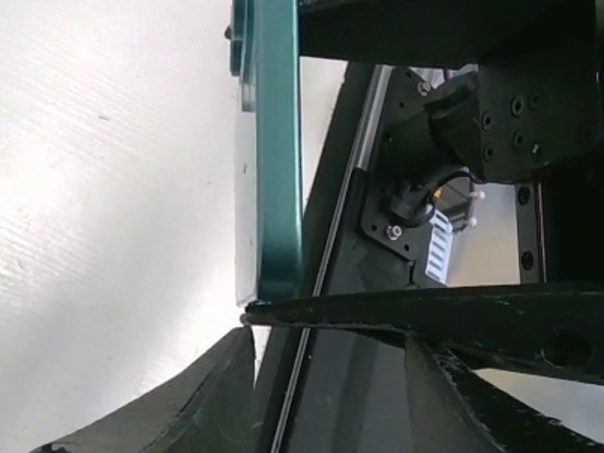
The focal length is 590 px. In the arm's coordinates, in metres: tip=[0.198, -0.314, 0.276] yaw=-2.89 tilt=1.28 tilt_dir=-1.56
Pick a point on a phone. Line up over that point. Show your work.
Phone: at (263, 30)
Going straight down, the gripper lands at: (328, 341)
Error right in the image ≈ -0.047 m
Error up in the image ≈ 0.043 m
Image right, in the arm's axes = (cos(yaw), sin(yaw)) = (cos(-2.89), sin(-2.89)) = (-0.969, -0.249)
Image up, in the arm's axes = (-sin(yaw), cos(yaw)) = (0.249, -0.969)
Move = error right × image right + error up × image up = -0.047 × (-0.969, -0.249) + 0.043 × (0.249, -0.969) = (0.056, -0.030) m
New position = tip + move = (0.198, -0.314) + (0.056, -0.030) = (0.254, -0.344) m
Distance to move = √(0.056² + (-0.030)²) = 0.064 m
Lined up already (within 0.02 m)? 0.064 ≥ 0.02, so no
